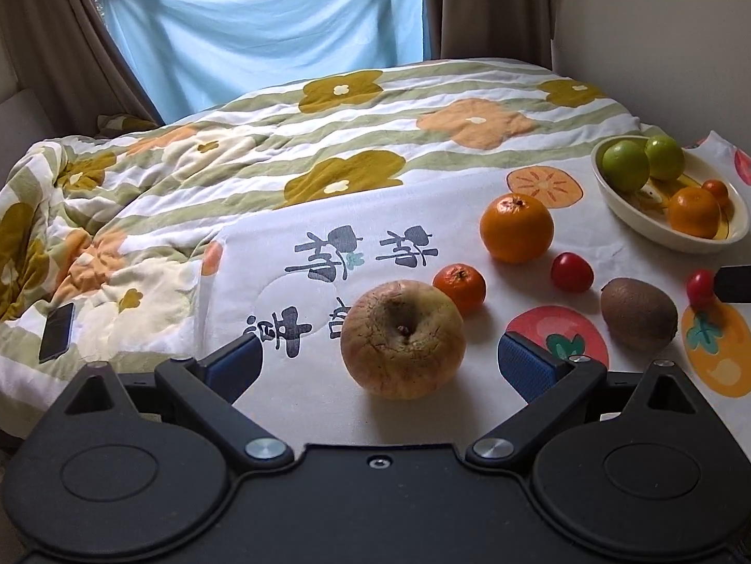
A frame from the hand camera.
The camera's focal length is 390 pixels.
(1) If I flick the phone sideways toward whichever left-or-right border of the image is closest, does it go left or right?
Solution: left
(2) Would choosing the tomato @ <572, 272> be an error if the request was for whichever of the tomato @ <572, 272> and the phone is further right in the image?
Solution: no
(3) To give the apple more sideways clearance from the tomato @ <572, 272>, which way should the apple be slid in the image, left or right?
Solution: left
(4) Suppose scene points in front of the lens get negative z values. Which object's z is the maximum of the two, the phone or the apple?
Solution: the apple
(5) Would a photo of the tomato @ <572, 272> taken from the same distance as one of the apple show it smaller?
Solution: yes
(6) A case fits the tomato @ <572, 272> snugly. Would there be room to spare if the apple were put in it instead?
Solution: no
